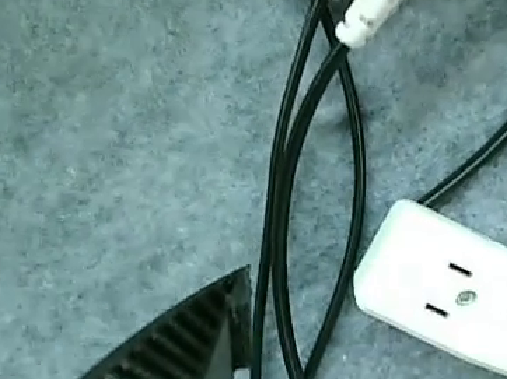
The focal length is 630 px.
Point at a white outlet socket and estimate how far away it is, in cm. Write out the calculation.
Pixel: (444, 287)
Edges: (431, 344), (484, 236)
Apparent span = √((484 − 431)² + (344 − 236)²) = 120 px
Physical span ≈ 3.0 cm
Depth = focal length × physical span / apparent span = 630 × 3.0 / 120 = 15.8 cm
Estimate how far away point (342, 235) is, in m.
0.181
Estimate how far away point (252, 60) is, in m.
0.185
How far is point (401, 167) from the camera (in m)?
0.176
